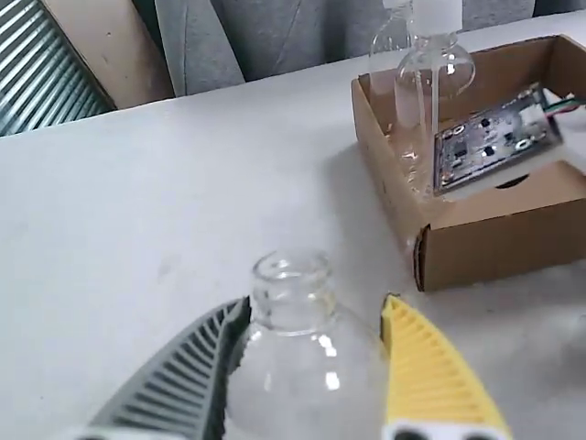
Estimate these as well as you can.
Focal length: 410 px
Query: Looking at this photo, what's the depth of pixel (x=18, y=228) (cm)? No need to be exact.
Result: 39 cm
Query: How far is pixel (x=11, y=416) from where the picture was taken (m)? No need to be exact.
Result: 0.25 m
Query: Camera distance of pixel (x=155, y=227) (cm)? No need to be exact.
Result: 35 cm
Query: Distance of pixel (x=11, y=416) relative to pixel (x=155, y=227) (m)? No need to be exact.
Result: 0.16 m
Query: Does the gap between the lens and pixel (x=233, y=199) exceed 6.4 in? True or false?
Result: True
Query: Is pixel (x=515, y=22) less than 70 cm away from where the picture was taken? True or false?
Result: True
